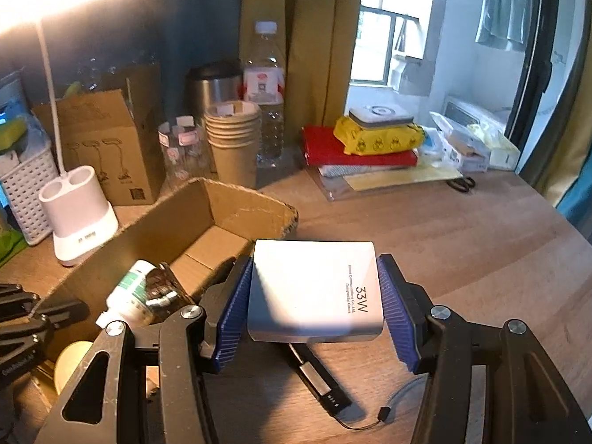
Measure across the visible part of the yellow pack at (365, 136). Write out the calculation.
Physical span ≈ 14.5 cm
Edges: (333, 133), (421, 143)
Apparent span = √((421 − 333)² + (143 − 133)²) = 89 px
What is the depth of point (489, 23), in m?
1.25
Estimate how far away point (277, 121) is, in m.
0.40
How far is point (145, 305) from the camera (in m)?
0.18
